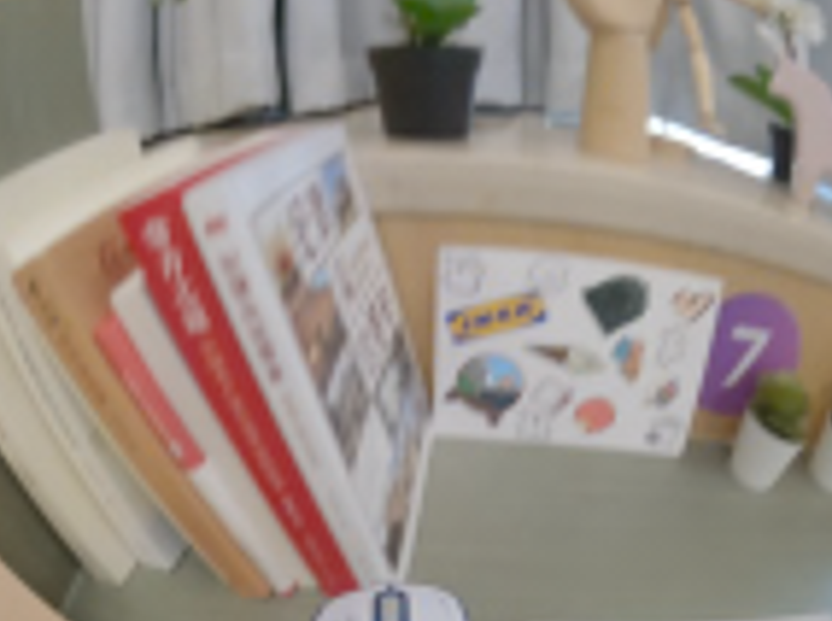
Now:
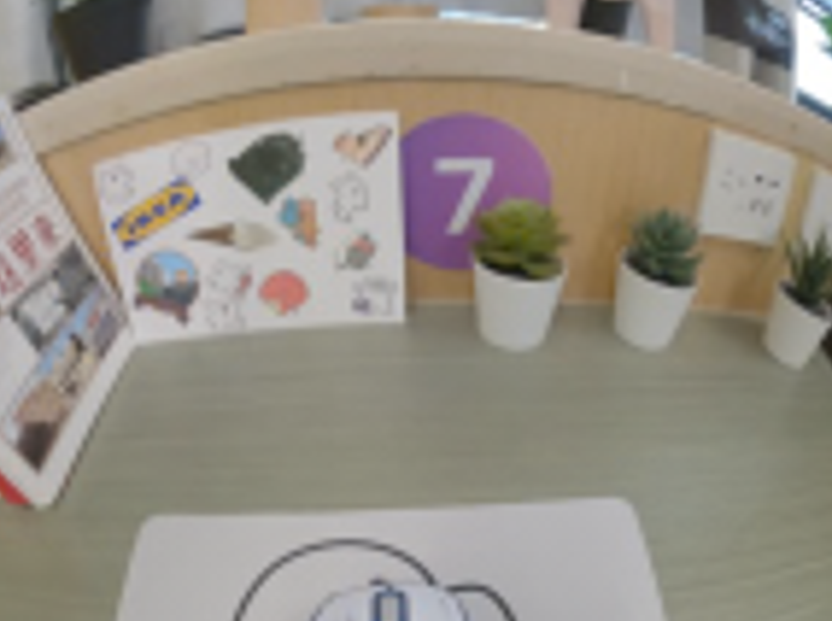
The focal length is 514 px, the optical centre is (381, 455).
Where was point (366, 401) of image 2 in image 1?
[672, 528]
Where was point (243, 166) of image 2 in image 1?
[595, 297]
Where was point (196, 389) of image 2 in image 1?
[522, 498]
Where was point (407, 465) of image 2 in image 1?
[713, 588]
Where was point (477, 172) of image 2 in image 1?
[757, 340]
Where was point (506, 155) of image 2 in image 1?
[779, 330]
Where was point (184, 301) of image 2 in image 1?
[501, 406]
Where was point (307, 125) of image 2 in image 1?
[656, 275]
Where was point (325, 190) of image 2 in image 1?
[655, 336]
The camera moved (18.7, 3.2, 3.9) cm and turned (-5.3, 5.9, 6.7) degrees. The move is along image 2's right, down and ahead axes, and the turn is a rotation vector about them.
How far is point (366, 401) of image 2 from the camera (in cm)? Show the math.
Same point in image 1: (672, 528)
Lens distortion: too large to triangulate
Estimated depth: about 30.7 cm
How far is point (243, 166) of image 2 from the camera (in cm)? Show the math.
Same point in image 1: (595, 297)
Lens distortion: too large to triangulate
Estimated depth: about 28.2 cm
